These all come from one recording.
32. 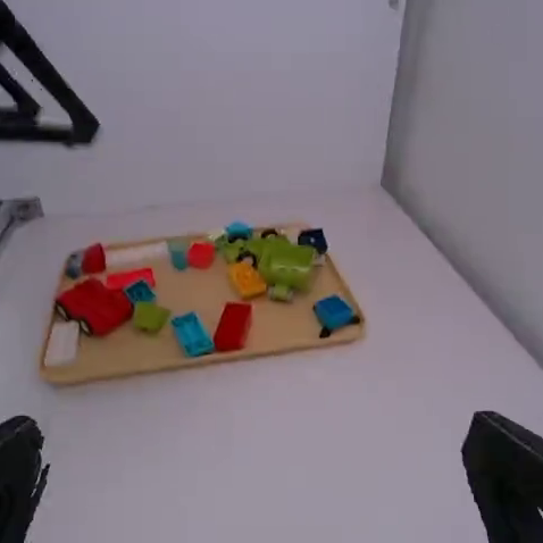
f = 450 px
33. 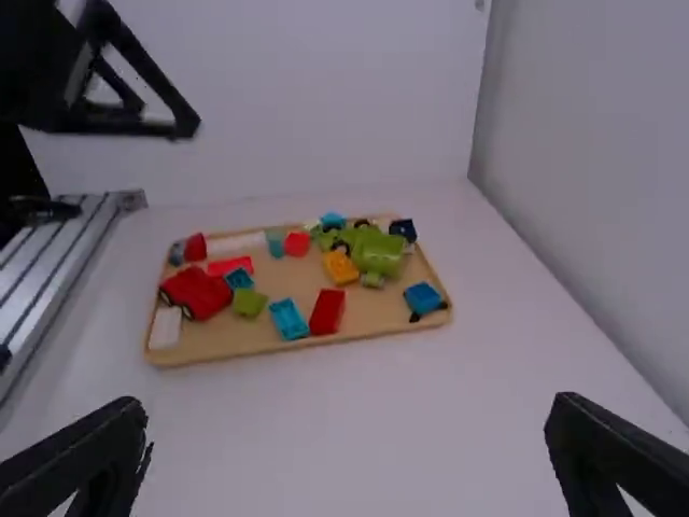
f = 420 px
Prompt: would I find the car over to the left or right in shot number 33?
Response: left

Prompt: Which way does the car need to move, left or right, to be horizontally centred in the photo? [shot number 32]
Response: right

